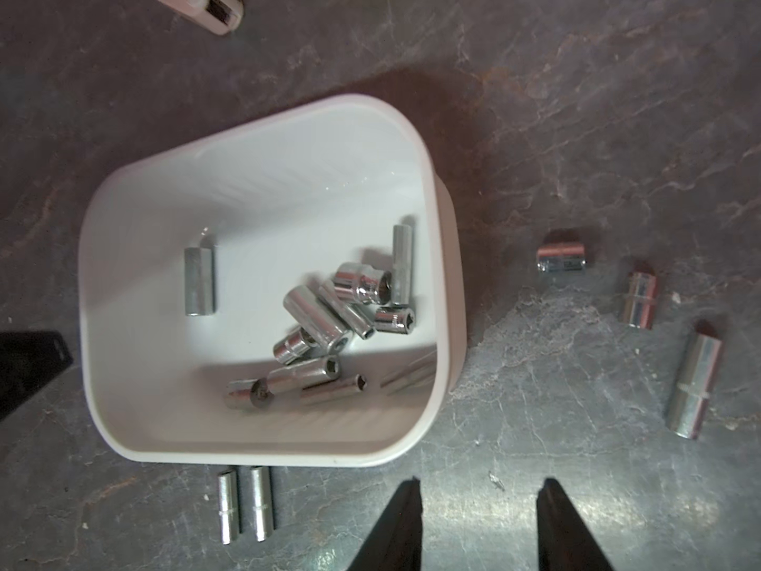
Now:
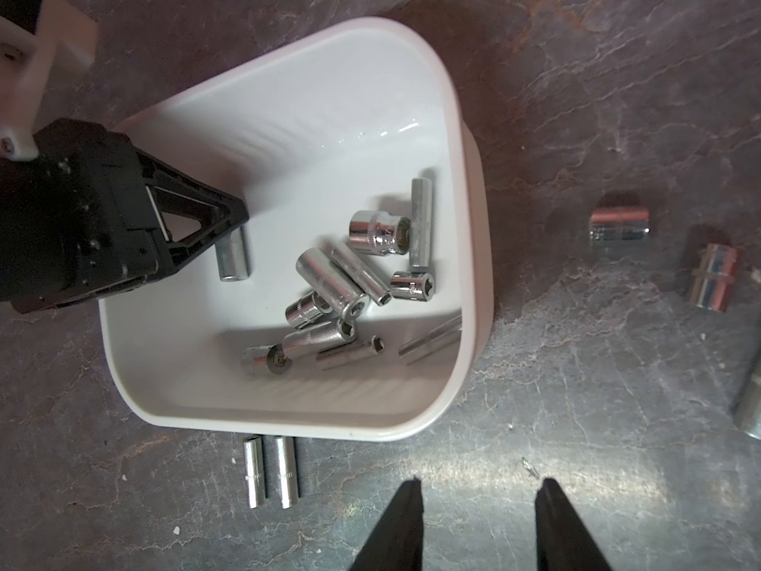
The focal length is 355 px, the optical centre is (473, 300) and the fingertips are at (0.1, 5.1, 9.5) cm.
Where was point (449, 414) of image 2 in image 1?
[424, 435]
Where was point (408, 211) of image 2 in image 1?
[389, 253]
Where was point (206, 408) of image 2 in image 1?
[188, 442]
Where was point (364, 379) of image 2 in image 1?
[346, 410]
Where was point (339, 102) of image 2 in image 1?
[325, 157]
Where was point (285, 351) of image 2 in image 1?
[269, 386]
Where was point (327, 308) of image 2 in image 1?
[313, 343]
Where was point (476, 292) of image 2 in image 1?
[449, 322]
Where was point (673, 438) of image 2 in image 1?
[619, 443]
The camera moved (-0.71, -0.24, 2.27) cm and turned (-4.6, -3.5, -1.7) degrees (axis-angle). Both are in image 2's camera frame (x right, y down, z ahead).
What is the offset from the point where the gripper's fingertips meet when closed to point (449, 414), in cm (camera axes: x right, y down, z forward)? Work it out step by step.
Match in image 1: (424, 435)
Lens distortion: small, but non-square pixels can throw off triangulation
Depth by eye ≈ 21.2 cm
Right of the camera ≈ -1.5 cm
Down from the camera ≈ 6.4 cm
From the fingertips = (right, down, depth) - fingertips = (-1.5, 6.4, 21.2) - (0.1, 5.1, 9.5) = (-1.6, 1.3, 11.7) cm
Between the fingers? no
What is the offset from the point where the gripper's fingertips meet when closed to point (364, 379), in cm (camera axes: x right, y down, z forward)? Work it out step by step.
Match in image 1: (346, 410)
Lens distortion: small, but non-square pixels can throw off triangulation
Depth by eye ≈ 21.8 cm
Right of the camera ≈ -6.7 cm
Down from the camera ≈ 4.5 cm
From the fingertips = (right, down, depth) - fingertips = (-6.7, 4.5, 21.8) - (0.1, 5.1, 9.5) = (-6.8, -0.6, 12.3) cm
Between the fingers? no
